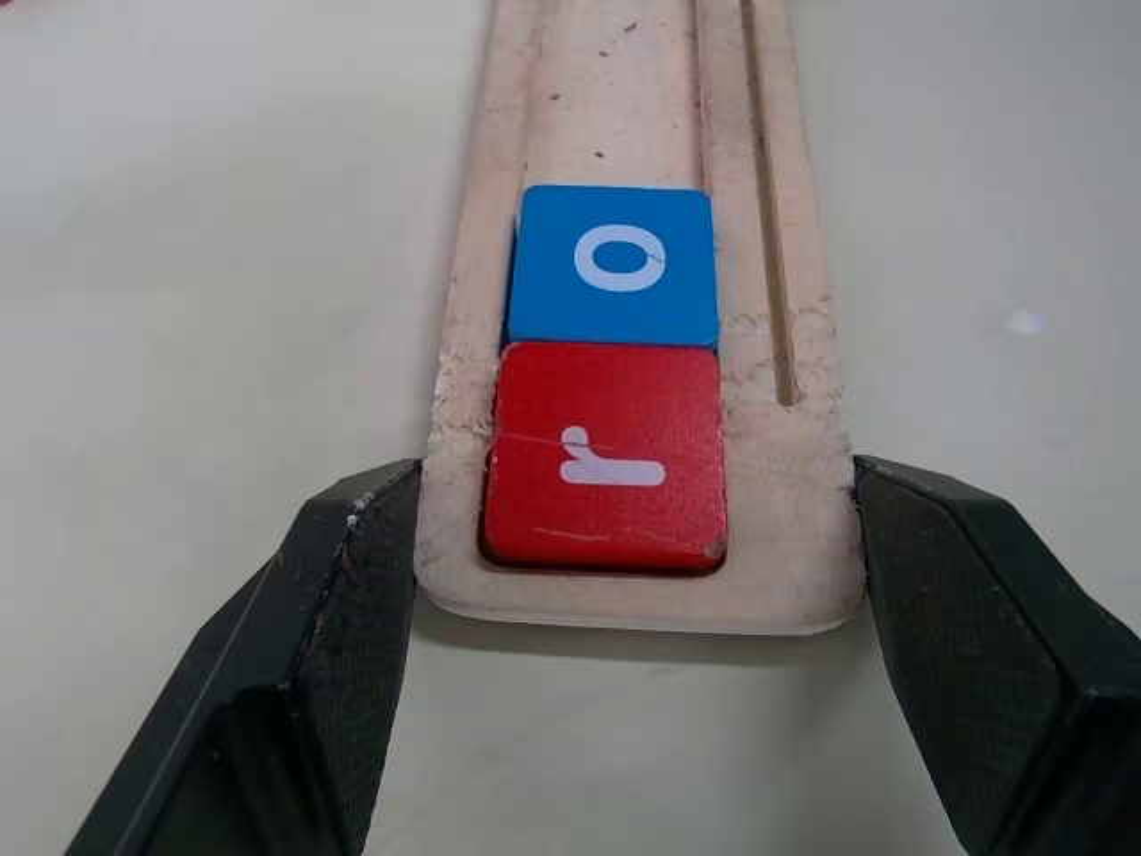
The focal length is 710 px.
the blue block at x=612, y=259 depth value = 11 centimetres.
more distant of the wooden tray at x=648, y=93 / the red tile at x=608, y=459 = The wooden tray.
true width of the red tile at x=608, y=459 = 3 centimetres.
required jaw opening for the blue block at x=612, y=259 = 3 centimetres.
